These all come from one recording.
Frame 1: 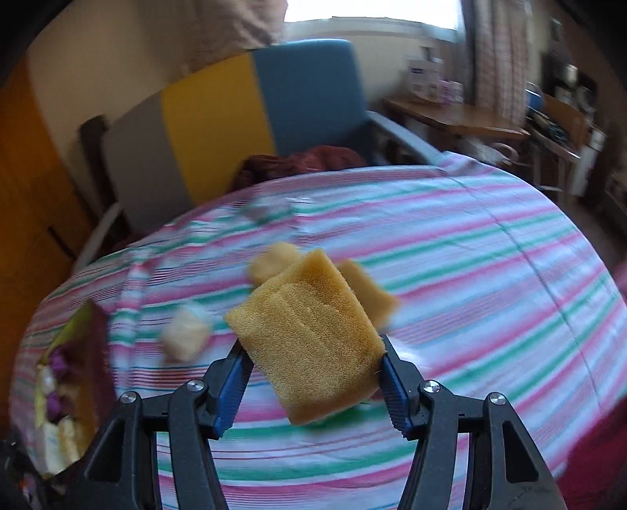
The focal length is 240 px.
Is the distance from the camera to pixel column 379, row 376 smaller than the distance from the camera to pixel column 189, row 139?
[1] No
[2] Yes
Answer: 2
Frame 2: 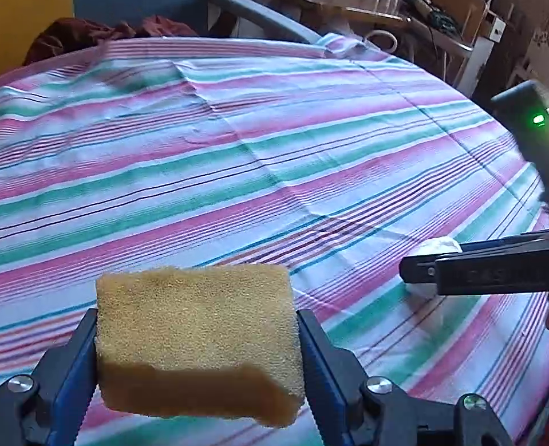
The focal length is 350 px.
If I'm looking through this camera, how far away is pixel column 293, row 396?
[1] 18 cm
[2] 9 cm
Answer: 2
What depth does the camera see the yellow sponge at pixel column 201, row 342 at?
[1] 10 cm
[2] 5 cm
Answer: 1
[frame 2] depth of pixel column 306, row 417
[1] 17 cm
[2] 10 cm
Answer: 1
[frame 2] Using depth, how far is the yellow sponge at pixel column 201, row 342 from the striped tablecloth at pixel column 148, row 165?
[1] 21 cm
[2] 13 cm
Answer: 1
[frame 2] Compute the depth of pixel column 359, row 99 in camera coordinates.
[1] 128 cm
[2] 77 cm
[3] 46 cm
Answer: 3
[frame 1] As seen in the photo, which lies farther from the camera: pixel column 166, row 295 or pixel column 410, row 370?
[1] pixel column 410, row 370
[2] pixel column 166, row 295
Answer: 2
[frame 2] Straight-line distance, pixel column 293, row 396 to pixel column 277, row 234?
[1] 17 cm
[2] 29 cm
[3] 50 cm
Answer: 1
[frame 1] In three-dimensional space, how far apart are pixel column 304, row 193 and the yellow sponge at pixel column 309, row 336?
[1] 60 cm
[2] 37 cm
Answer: 2
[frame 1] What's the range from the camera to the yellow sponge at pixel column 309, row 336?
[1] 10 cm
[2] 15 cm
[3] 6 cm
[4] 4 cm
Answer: 1
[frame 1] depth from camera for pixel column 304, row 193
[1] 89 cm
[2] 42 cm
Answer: 2
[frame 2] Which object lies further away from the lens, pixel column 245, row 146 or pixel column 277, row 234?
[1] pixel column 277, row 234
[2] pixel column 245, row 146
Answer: 2
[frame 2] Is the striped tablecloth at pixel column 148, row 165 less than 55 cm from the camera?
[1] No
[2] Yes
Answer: 2
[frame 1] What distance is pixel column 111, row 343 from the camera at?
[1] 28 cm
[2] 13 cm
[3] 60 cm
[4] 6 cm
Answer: 1
